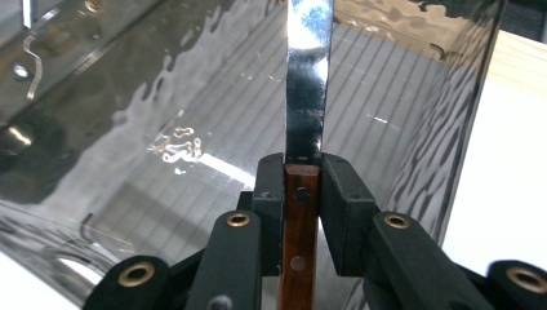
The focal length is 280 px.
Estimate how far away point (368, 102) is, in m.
0.203
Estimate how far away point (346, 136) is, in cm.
19.0
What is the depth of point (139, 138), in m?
0.170
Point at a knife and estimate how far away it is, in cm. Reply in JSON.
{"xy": [310, 12], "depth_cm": 8.0}
